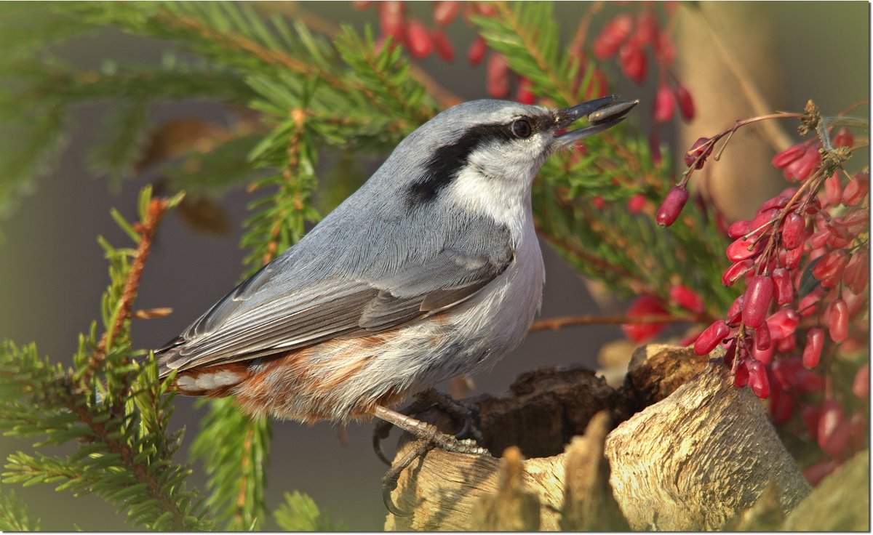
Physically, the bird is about 14.8 cm in length.
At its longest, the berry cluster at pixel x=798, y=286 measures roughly 8.1 cm.
